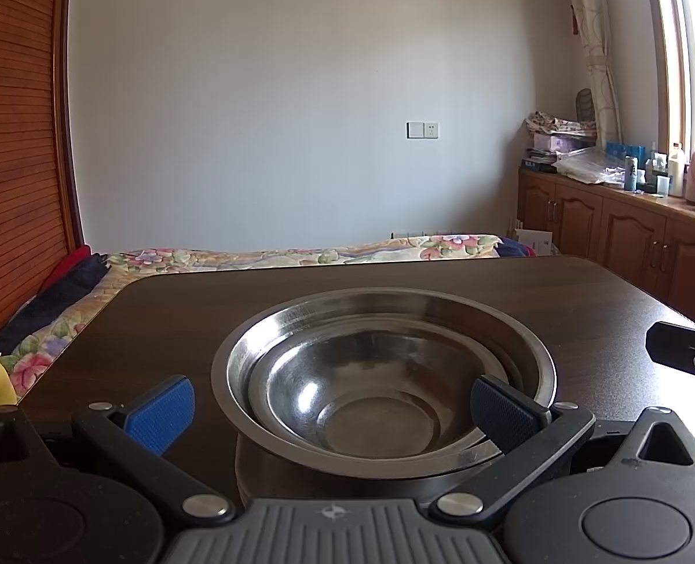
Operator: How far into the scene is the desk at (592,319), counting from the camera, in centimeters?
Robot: 41 centimeters
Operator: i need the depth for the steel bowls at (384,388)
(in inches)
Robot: 10 inches
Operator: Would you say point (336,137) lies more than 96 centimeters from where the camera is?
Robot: yes
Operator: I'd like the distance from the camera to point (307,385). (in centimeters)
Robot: 24 centimeters
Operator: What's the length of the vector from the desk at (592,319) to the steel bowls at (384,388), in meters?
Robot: 0.29 meters
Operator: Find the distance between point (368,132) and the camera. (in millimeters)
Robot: 2154 millimeters
